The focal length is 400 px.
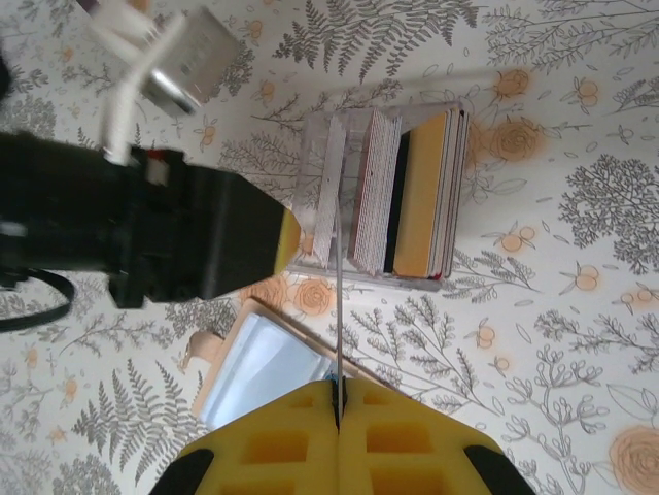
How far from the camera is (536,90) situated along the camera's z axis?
26.1cm

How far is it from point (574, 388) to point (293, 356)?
0.180m

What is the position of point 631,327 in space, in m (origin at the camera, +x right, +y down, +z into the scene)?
(0.174, 0.047, 0.231)

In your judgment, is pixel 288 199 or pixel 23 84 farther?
pixel 23 84

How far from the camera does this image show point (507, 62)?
26.9 cm

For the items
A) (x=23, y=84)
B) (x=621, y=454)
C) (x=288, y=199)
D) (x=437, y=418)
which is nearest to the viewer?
(x=437, y=418)

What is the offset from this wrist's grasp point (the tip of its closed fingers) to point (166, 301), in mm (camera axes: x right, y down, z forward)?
(-75, -11, 85)

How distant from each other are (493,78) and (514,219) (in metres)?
0.097

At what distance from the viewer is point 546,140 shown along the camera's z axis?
0.840ft

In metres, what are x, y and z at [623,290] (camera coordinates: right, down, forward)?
(0.171, 0.025, 0.234)

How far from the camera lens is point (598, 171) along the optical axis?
245mm

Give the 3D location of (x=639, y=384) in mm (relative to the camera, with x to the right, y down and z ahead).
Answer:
(175, 78, 227)

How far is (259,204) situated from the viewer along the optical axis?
0.628ft

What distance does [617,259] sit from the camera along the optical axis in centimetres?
23.7

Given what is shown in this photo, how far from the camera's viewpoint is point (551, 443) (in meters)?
0.238

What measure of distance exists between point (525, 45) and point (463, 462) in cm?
28.8

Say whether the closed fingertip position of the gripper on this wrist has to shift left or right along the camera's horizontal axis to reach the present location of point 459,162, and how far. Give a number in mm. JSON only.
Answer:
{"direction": "right", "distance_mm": 64}

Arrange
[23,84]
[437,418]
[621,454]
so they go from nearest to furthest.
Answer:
1. [437,418]
2. [621,454]
3. [23,84]

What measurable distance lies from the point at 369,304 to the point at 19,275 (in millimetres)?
197

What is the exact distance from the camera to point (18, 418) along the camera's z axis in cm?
37.8

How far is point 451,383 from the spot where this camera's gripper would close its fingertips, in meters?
0.190

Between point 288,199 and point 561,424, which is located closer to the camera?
point 561,424

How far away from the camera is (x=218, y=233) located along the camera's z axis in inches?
7.10

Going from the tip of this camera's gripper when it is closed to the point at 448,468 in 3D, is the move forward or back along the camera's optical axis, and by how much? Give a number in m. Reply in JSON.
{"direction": "back", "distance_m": 0.036}

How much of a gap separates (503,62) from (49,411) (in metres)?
0.477

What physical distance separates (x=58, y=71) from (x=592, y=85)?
1.581 feet

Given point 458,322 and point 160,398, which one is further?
point 160,398
